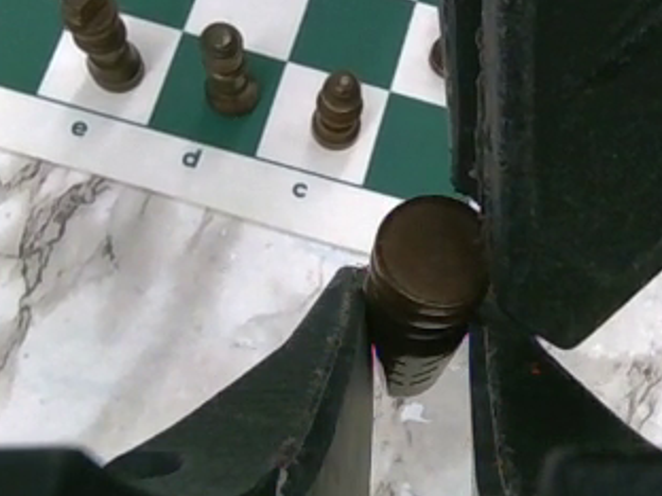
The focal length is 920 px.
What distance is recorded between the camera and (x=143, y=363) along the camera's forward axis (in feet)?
0.99

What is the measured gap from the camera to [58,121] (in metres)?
0.32

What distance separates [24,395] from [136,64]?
110mm

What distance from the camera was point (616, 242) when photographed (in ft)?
0.33

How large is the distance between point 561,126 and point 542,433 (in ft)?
0.10

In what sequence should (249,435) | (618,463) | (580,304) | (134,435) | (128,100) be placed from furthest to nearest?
(128,100) → (134,435) → (580,304) → (249,435) → (618,463)

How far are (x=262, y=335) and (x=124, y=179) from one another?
69 mm

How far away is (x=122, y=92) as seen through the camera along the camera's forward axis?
1.043 ft

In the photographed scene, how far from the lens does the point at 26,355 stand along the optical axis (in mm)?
302

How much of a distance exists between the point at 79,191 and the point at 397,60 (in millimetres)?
116

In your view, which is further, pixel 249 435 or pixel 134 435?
pixel 134 435

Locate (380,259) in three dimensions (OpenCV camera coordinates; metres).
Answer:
(0.007, 0.001, 0.118)

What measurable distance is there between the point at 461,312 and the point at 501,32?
42 millimetres

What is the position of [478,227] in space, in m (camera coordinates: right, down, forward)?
(0.020, -0.003, 0.120)

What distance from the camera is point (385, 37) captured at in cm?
32.7

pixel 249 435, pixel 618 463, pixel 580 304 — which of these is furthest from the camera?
pixel 580 304

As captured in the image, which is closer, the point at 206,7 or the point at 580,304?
the point at 580,304

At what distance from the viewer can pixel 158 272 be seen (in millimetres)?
309

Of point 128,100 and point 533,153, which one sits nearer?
point 533,153

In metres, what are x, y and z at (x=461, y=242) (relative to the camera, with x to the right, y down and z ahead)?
(0.017, -0.001, 0.119)

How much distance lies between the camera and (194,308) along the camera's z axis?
0.31m

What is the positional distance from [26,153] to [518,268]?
24.4 centimetres

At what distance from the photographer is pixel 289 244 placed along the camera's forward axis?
12.26 inches
